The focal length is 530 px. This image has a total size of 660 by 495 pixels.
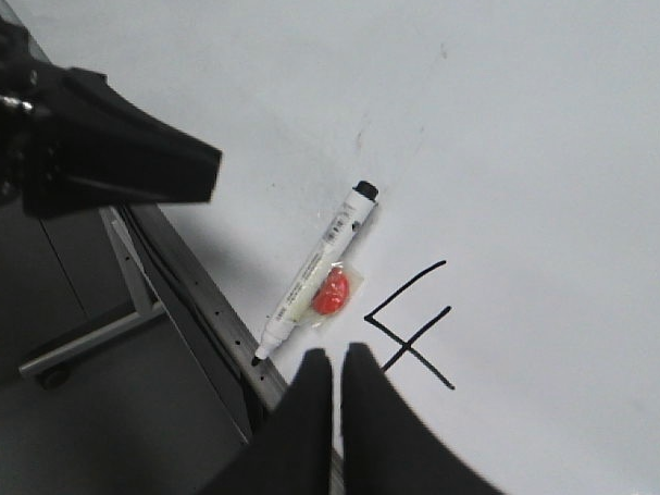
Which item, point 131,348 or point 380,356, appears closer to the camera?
point 380,356

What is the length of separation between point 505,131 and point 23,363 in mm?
1318

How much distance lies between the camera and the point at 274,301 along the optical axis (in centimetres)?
35.1

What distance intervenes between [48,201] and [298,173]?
17.0 cm

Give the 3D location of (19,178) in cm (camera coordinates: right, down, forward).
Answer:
(-12.3, -2.7, 21.4)

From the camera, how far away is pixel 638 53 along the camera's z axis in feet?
0.838

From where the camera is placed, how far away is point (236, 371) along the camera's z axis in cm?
35.4

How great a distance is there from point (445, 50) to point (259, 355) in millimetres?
215

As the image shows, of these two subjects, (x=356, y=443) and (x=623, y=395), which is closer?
(x=356, y=443)

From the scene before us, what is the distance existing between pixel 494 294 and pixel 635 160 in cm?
9.0

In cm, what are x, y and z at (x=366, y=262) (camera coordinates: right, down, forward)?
(2.2, 0.9, 31.7)

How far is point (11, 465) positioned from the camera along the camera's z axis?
4.008 ft

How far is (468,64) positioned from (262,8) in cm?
19.2

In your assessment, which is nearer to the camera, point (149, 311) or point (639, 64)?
point (639, 64)

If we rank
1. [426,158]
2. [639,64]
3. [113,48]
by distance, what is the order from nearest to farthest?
[639,64] → [426,158] → [113,48]

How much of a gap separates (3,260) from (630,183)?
112.2cm

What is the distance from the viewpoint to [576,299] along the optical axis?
24.8 cm

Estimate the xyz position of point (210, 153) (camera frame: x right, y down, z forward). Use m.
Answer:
(-0.052, -0.040, 0.231)

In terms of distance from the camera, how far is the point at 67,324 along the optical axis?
1269mm

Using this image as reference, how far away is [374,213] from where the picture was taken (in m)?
0.322

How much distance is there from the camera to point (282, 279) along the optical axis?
351 mm

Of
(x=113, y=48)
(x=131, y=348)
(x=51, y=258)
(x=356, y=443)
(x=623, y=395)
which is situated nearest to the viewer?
(x=356, y=443)

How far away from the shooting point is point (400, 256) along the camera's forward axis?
30.5cm
